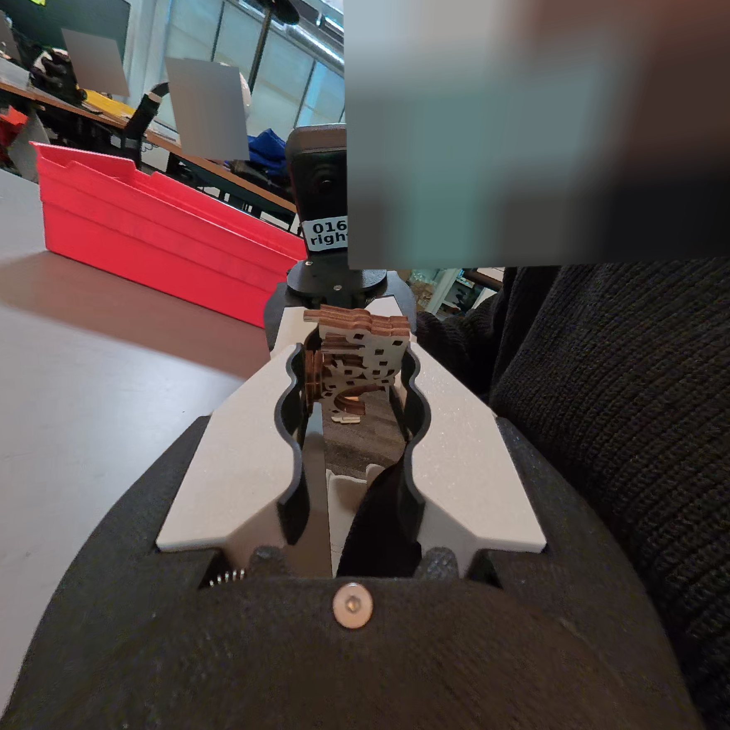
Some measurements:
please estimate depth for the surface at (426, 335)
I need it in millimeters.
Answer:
It's 353 millimeters away.
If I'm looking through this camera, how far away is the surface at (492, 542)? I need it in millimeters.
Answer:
Depth: 62 millimeters.
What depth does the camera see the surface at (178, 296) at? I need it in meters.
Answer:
0.408 meters, roughly.
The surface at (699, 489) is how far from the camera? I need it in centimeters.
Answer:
I'd say 13.1 centimeters.
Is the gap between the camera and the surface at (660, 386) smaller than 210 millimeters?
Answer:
yes
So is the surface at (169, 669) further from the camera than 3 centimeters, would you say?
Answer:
yes
